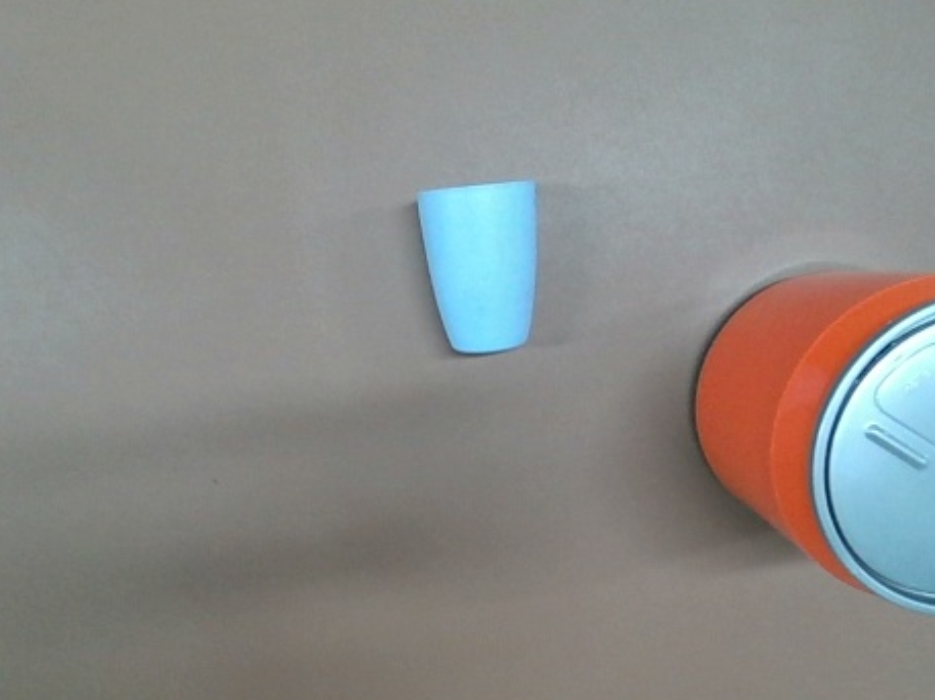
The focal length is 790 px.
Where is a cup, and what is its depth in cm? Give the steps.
Location: (478, 227)
Endpoints: (476, 187), (491, 351)
Size in pixels = √((491 - 476)² + (351 - 187)²) = 165 px
Physical size ≈ 10.7 cm
Distance from the camera = focal length · physical size / size in pixels = 790 · 10.7 / 165 = 51.2 cm
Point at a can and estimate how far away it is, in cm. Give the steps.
Location: (921, 423)
Endpoints: (911, 274), (911, 607)
Size in pixels = 607 - 274 = 333 px
Physical size ≈ 16.8 cm
Distance from the camera = focal length · physical size / size in pixels = 790 · 16.8 / 333 = 39.9 cm
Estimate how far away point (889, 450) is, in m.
0.381
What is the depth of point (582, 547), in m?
0.602
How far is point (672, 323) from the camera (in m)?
0.563
